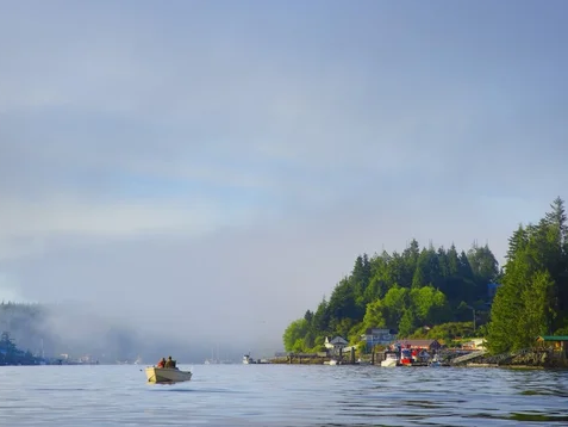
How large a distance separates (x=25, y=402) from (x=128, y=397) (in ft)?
32.2

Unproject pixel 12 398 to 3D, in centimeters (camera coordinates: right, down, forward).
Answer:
(-2341, 1597, 6804)

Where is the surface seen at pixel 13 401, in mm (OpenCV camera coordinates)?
(-21905, 15206, 63959)

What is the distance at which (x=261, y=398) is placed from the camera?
65111mm

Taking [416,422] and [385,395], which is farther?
[385,395]

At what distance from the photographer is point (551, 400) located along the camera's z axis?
57359 mm

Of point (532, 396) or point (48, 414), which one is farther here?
point (532, 396)

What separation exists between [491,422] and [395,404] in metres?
15.9

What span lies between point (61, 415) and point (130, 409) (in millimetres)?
6386

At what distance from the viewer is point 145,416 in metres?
45.4

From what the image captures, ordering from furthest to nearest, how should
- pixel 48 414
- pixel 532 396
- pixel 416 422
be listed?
pixel 532 396 → pixel 48 414 → pixel 416 422

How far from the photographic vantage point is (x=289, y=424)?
3991 cm

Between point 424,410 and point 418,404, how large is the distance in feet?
20.0

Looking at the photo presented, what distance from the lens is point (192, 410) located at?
50.5 meters

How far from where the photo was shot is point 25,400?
65718mm

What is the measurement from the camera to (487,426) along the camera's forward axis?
37.6 m

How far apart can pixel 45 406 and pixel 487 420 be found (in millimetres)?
31904

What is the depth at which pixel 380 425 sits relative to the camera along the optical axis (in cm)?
3865

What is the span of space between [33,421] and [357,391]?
40481mm

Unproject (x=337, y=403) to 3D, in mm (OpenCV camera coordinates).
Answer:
(3855, 13689, 57456)

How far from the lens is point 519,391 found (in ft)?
230

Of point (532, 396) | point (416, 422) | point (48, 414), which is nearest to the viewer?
point (416, 422)
